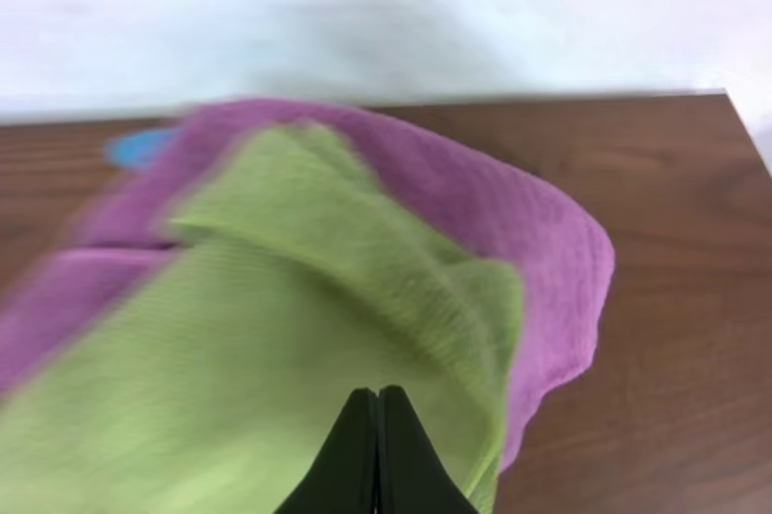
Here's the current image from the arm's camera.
required lateral move for the purple cloth at (512, 219): right
the purple cloth at (512, 219) forward offset from fingertips along the approach axis: 128 mm
